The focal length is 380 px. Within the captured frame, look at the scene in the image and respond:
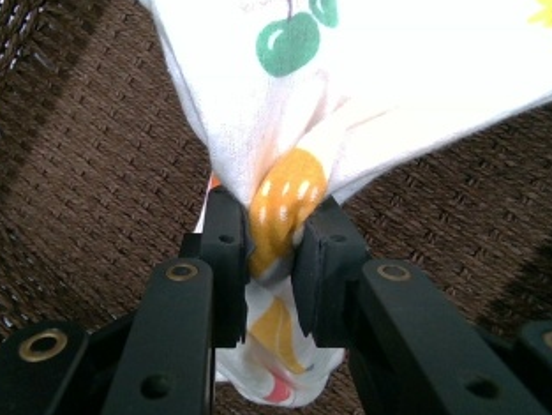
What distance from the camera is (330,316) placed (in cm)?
8.4

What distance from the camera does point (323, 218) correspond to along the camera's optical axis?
9.4 centimetres

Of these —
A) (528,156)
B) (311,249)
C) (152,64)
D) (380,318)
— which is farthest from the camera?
(152,64)

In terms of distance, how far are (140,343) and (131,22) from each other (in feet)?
0.79

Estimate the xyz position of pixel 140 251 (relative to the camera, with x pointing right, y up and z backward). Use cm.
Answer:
(-9.0, -2.9, -24.6)

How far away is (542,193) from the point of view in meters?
0.21

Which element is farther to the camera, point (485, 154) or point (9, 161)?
point (9, 161)

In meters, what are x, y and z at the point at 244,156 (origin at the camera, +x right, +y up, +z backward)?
(-0.008, 0.013, -0.095)

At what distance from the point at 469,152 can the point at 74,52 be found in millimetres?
251

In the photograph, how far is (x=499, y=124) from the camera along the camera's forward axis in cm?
21.6

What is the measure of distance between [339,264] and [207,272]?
2.8 cm

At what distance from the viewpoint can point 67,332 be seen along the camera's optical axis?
0.186 feet

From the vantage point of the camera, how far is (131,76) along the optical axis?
0.786 feet

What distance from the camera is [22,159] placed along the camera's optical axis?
25.5 centimetres

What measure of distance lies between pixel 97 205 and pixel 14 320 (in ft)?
0.28

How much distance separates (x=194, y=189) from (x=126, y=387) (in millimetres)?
198

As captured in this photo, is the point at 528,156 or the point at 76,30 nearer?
the point at 528,156

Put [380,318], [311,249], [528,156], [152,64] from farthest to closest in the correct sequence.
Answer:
[152,64], [528,156], [311,249], [380,318]

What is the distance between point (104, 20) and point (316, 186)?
0.727 feet

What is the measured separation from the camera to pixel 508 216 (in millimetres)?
217

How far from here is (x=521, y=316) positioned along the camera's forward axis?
21.9cm

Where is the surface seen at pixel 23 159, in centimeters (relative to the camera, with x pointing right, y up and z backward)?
(-17.9, 3.4, -25.4)

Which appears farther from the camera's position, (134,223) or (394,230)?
(134,223)
